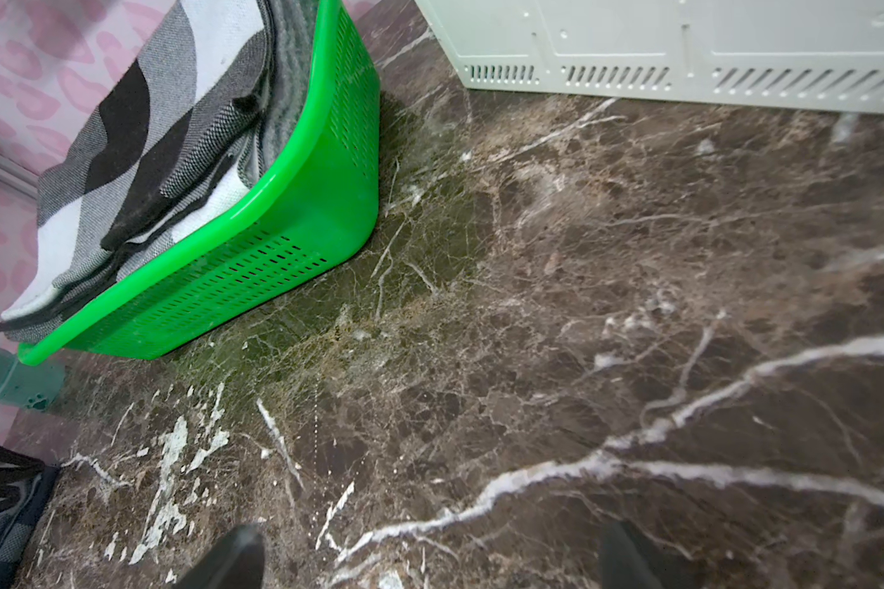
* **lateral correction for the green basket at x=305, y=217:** left
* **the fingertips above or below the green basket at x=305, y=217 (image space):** below
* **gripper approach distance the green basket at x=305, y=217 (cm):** 19
